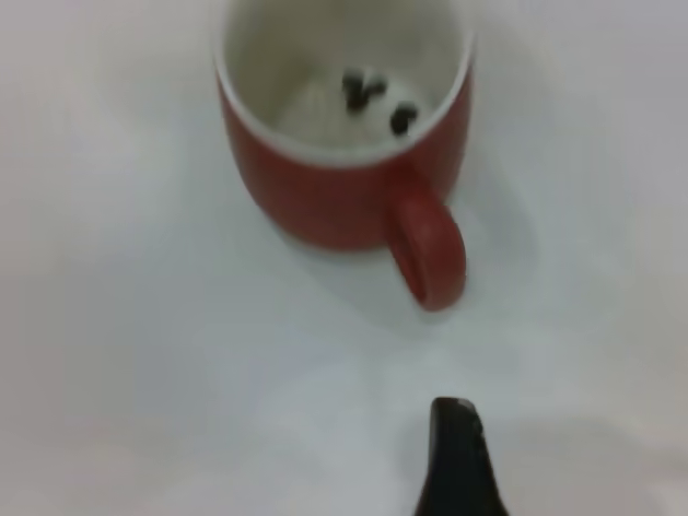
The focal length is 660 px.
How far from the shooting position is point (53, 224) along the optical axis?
0.982ft

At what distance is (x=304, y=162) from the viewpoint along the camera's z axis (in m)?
0.201

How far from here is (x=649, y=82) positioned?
292 mm

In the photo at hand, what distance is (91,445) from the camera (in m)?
0.283

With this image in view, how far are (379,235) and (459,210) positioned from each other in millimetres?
55

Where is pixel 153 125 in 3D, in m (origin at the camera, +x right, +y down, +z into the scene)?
(-0.086, -0.060, 0.303)

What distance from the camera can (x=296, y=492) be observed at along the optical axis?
0.900ft

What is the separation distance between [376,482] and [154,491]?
9.3cm

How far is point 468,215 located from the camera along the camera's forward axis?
11.31 inches

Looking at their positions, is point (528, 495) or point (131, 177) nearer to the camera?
point (528, 495)

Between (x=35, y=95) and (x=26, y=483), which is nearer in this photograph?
(x=26, y=483)

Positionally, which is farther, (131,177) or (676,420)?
(131,177)

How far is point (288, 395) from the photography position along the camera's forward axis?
0.281 meters

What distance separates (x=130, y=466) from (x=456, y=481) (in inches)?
8.67

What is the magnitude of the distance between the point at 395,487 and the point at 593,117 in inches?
7.01

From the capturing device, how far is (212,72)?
1.008 feet

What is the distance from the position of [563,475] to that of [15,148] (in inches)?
10.95

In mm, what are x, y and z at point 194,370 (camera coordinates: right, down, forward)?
(-64, 48, 285)

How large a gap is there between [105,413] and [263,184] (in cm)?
13.0

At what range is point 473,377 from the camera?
277 millimetres

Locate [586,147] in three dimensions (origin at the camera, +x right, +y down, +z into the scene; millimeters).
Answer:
(104, -48, 289)
